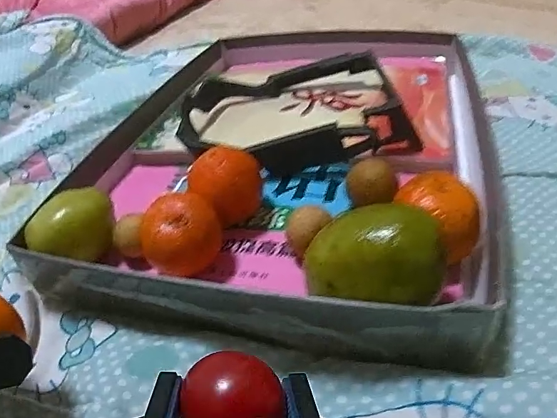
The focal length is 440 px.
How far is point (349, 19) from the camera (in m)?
0.484
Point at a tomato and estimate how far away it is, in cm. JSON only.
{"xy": [234, 404], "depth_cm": 10.4}
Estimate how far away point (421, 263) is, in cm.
13.4
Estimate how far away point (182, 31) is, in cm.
59.5
